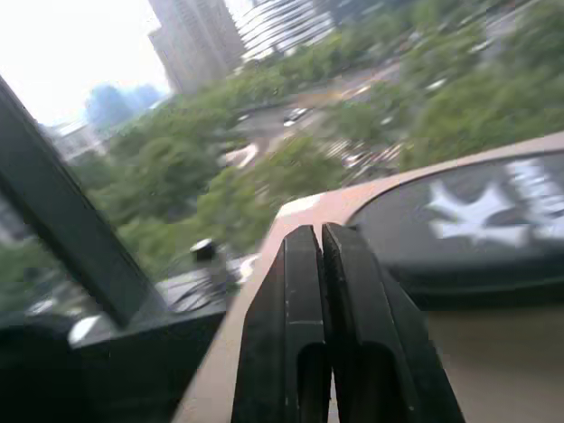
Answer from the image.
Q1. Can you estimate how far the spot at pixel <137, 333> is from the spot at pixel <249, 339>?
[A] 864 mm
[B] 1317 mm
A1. A

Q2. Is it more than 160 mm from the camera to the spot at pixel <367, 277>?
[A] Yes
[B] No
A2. B

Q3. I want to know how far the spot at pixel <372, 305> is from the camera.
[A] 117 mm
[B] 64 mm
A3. B

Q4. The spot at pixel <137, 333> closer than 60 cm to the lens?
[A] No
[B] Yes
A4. A

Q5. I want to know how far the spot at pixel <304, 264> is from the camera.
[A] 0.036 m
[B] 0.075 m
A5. B

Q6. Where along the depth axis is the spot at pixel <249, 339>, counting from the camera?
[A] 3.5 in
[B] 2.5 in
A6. B

